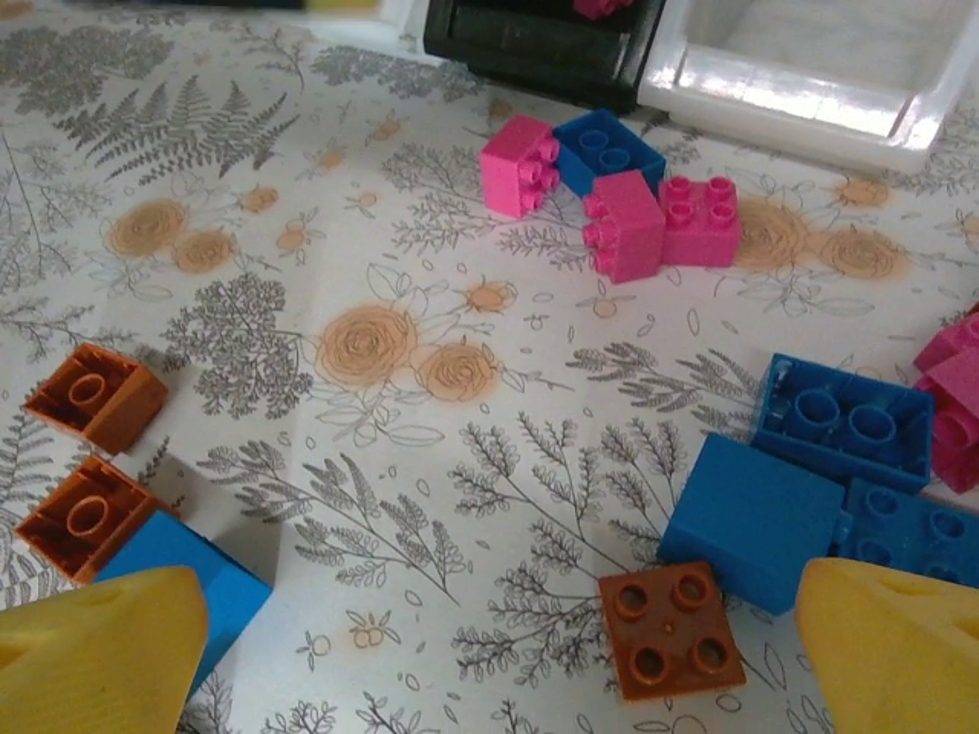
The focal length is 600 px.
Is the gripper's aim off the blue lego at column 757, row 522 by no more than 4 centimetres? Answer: No.
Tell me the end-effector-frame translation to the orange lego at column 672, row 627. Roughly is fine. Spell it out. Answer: Right five centimetres; down six centimetres; forward four centimetres.
